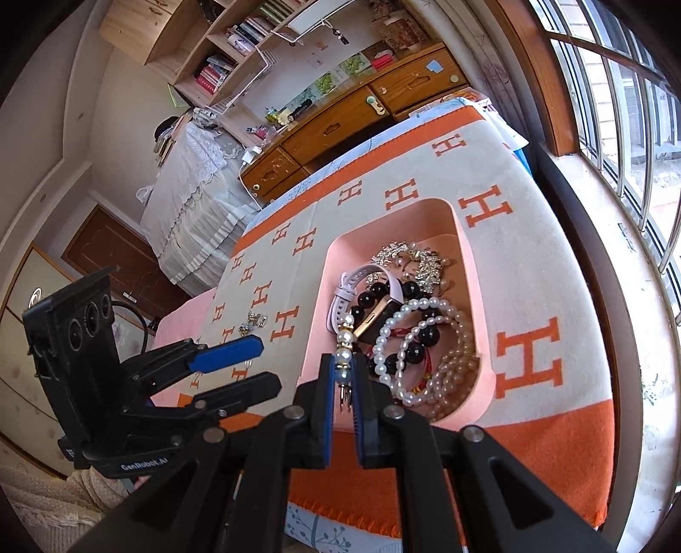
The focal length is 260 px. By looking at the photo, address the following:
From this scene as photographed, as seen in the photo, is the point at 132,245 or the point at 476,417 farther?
the point at 132,245

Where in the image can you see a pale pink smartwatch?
[375,311]

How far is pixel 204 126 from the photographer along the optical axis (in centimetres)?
111.0

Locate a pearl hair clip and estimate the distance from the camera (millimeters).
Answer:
(344, 353), 121 millimeters

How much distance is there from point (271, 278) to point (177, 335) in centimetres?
109.7

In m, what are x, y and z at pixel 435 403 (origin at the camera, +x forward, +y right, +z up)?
(0.147, 0.059, -0.069)

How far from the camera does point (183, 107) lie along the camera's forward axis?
101.6 centimetres

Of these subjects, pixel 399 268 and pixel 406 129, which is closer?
pixel 399 268

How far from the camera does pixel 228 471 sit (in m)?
0.06

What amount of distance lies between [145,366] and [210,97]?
1.64 metres

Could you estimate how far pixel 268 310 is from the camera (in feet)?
1.21

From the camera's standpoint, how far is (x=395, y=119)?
0.83 metres

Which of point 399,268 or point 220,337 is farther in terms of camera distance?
point 220,337

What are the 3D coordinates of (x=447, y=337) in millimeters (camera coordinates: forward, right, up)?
(172, 75, -32)

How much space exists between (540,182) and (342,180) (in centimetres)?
93.7

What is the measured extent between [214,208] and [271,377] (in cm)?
145.7

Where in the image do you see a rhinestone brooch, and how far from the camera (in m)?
[409, 255], 0.231 m

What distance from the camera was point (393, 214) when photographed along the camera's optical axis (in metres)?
0.22

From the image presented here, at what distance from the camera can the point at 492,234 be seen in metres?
0.19

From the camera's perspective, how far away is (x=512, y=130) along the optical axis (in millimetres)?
391
